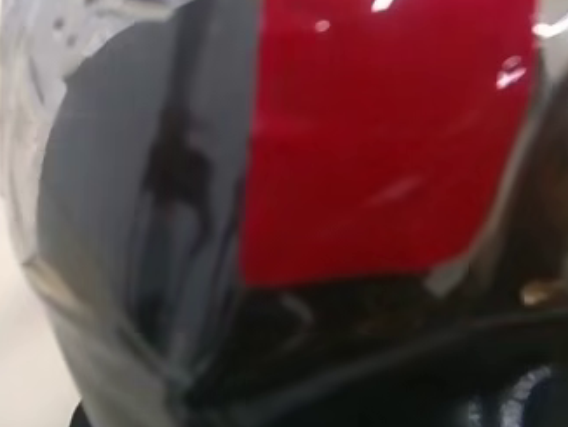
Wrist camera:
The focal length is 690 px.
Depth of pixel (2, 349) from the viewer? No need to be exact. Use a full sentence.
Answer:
Pixel (2, 349) lies at roughly 0.19 m from the camera.
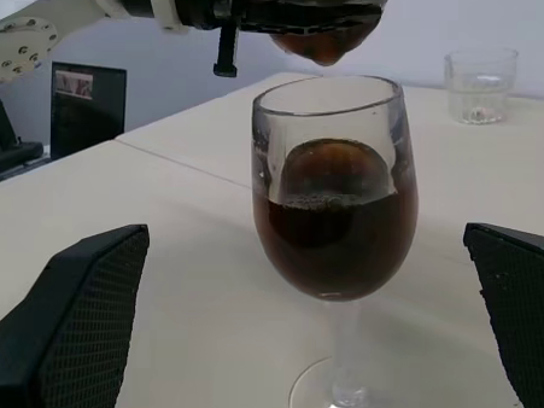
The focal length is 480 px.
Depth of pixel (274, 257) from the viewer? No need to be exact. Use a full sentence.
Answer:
Pixel (274, 257) lies at roughly 0.21 m from the camera.
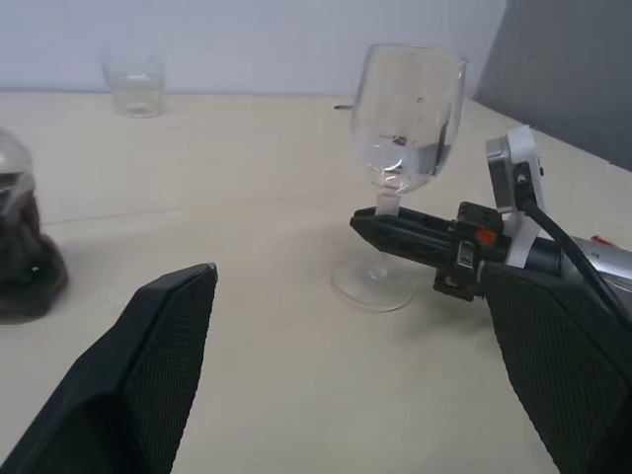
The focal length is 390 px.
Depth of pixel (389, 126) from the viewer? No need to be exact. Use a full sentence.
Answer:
Pixel (389, 126) lies at roughly 0.24 m from the camera.
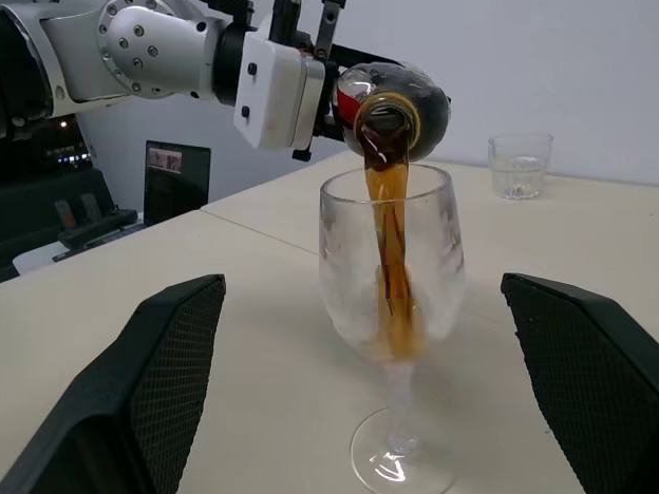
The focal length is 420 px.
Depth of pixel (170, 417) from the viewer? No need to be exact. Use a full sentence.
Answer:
Pixel (170, 417) lies at roughly 0.07 m from the camera.
